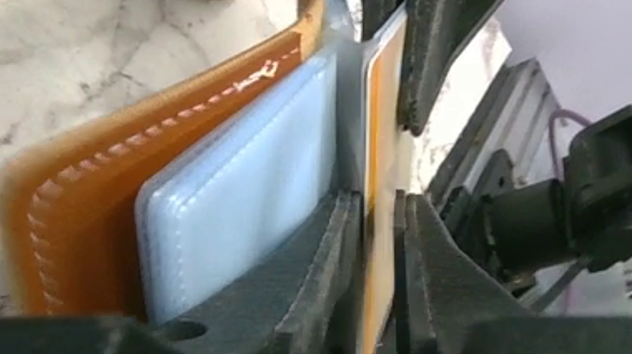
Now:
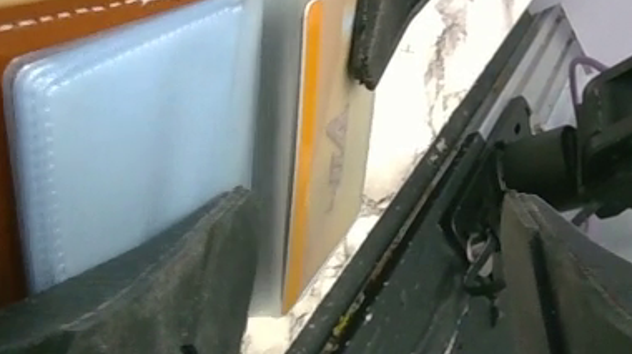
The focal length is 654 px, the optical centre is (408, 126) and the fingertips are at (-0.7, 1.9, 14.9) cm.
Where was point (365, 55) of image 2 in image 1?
[413, 99]
